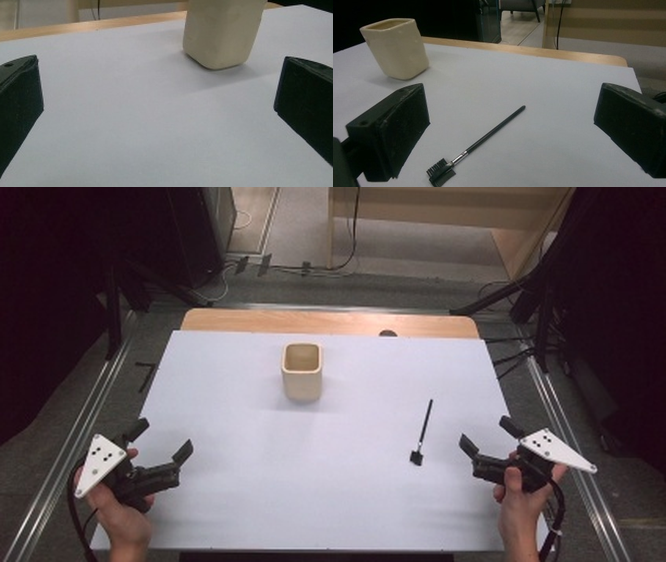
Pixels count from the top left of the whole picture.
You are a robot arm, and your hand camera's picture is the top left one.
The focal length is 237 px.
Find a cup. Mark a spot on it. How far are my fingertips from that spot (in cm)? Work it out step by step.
Where the fingertips would meet: pixel (154, 65), depth ≈ 11.2 cm
Cup: pixel (223, 25), depth ≈ 29.7 cm
Forward = object depth − fingertip depth = 29.7 − 11.2 = 18.5 cm
Right of the fingertips ≈ 10.3 cm
Down from the fingertips ≈ -4.7 cm
Straight-line distance = √(forward² + right² + down²) = √(18.5² + 10.3² + (-4.7)²) = 21.7 cm
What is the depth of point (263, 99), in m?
0.29
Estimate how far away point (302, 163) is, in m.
0.21
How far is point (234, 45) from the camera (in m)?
0.32
